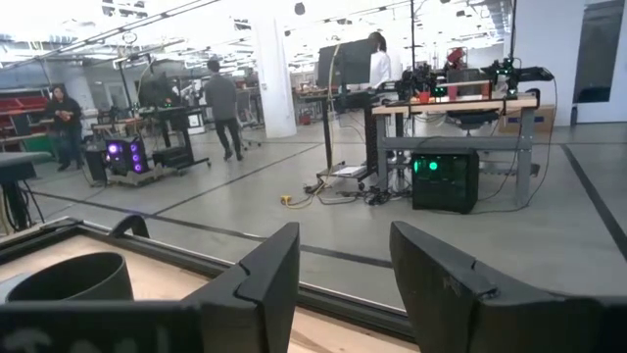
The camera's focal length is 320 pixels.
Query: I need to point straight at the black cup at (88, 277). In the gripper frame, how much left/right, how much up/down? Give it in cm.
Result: To line the gripper up with the black cup at (88, 277) in its own frame, it should move 21.5 cm left and 12.9 cm down.
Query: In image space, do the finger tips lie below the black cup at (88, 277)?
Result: No.
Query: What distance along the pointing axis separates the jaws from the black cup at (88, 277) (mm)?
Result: Around 139 mm to go.
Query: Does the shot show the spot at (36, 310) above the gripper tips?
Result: No.
